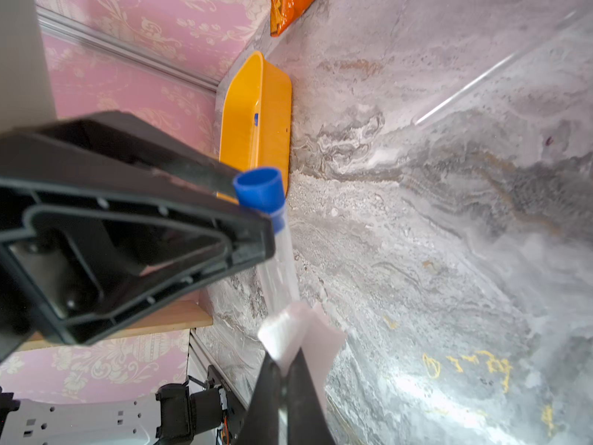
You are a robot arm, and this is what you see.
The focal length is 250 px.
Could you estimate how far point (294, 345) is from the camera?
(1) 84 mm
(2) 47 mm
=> 1
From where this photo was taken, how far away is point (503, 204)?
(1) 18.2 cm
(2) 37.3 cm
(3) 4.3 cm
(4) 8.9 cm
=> 1
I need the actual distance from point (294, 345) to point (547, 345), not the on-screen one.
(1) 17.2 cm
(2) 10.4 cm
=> 1
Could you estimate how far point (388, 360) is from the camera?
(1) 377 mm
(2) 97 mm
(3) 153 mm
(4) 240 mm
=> 4
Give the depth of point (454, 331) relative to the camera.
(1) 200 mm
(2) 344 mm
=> 1
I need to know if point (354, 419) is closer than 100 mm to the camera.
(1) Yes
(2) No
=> 2
